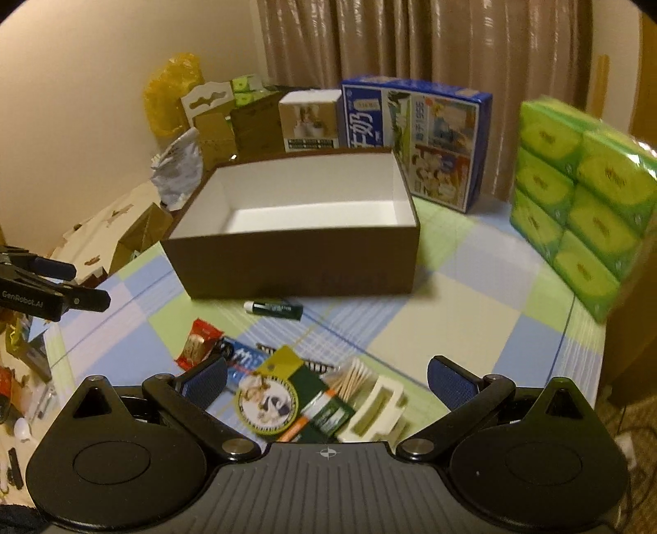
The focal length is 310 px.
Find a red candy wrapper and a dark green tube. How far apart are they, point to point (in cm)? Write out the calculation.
Red candy wrapper: at (197, 345), depth ≈ 35.4 cm
Dark green tube: at (274, 309), depth ≈ 41.8 cm
Difference in the image plane ≈ 9.8 cm
Depth difference = 41.8 − 35.4 = 6.4 cm
Straight-line distance = √(difference in the image plane² + depth difference²) = √(9.8² + 6.4²) = 11.7 cm
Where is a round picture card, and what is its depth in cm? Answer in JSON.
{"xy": [267, 401], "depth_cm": 29.5}
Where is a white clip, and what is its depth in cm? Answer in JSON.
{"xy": [378, 411], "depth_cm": 28.5}
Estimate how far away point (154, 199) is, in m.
1.368
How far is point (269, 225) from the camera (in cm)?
56.6
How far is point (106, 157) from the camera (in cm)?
128.9
